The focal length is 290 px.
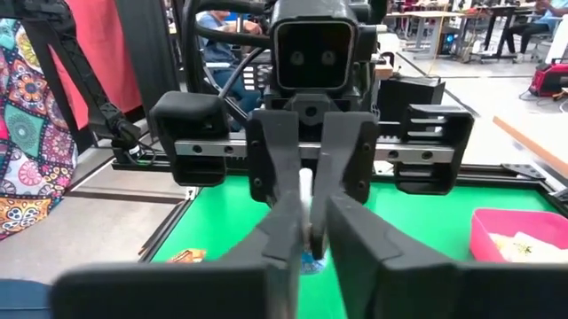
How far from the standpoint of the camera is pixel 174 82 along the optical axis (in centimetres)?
295.7

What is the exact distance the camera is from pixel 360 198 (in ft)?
0.558

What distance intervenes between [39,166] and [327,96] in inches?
107.20

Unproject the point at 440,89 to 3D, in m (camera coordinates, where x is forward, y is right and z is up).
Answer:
(2.371, 1.308, 0.569)

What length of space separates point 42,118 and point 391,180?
2709mm

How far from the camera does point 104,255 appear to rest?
63.82 inches

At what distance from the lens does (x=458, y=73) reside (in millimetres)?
4490

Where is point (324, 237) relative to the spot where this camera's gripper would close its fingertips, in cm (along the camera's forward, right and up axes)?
(0.0, 0.5, -1.2)

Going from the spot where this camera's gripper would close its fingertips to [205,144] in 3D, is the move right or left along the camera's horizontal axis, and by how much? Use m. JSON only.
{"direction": "left", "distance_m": 0.058}

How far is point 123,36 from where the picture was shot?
281.0cm

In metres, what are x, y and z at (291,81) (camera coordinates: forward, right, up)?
(0.181, 0.006, 0.049)

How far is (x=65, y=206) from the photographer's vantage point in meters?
2.092

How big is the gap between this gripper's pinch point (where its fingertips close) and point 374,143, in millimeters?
67

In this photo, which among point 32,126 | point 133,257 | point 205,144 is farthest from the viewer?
point 32,126

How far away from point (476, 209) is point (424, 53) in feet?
17.300

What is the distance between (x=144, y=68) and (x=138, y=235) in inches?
68.82

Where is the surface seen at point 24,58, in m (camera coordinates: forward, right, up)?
(2.132, -1.924, 0.750)

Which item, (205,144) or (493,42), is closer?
(205,144)

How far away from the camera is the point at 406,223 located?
530 mm

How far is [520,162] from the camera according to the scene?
663 mm

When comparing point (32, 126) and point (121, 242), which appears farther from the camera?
point (32, 126)

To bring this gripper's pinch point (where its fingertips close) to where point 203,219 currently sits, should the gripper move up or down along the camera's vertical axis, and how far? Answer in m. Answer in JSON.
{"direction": "down", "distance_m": 0.102}

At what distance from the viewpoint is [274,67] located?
176mm

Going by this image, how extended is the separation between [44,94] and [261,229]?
2.977 meters

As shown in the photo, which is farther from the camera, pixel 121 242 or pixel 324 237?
pixel 121 242

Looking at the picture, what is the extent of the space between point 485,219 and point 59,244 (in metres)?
2.143

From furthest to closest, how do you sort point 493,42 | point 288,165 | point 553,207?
point 493,42 → point 553,207 → point 288,165
